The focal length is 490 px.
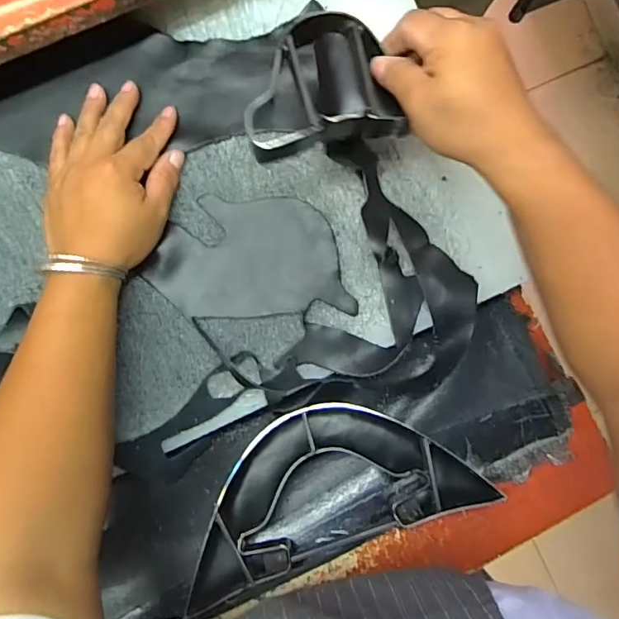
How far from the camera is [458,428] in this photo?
0.444 meters

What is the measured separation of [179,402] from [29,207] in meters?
0.203

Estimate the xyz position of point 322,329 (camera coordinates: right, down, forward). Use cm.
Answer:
(1.1, 1.7, 42.1)

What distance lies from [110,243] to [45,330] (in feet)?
0.251

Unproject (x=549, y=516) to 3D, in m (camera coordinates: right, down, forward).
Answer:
(0.221, 0.191, 0.448)

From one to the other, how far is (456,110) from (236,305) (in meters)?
0.225

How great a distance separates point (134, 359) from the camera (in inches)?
16.05

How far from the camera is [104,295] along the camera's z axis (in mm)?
359

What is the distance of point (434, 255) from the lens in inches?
16.81

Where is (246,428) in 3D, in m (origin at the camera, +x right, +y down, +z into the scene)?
(-0.057, 0.108, 0.445)

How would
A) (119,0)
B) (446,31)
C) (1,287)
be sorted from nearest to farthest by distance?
1. (446,31)
2. (119,0)
3. (1,287)

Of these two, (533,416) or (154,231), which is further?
(533,416)

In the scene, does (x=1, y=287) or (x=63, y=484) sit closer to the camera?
(x=63, y=484)

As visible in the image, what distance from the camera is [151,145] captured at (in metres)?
0.394

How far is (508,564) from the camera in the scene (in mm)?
538

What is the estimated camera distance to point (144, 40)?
0.425m

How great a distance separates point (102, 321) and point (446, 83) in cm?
27.8

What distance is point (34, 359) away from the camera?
0.329m

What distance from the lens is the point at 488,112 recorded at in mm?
290

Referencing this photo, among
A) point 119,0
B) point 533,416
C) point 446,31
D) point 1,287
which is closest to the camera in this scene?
point 446,31

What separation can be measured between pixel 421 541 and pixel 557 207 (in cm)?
30.5

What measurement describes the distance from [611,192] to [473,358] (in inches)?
57.52

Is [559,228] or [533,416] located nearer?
[559,228]
